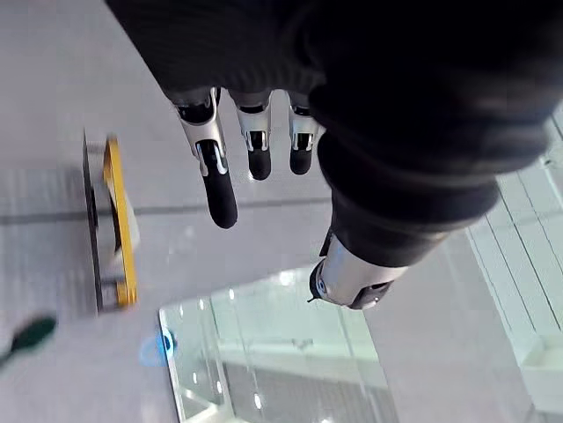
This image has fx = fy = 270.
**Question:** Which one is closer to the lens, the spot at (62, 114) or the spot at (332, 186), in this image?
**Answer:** the spot at (332, 186)

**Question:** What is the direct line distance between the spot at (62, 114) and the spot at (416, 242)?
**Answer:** 78.0 cm

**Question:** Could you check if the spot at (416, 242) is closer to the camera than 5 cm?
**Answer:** no

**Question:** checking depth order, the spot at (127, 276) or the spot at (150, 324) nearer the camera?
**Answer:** the spot at (127, 276)

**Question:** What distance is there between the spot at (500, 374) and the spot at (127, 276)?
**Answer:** 135.0 cm

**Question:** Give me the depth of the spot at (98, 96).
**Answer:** 64.1 cm

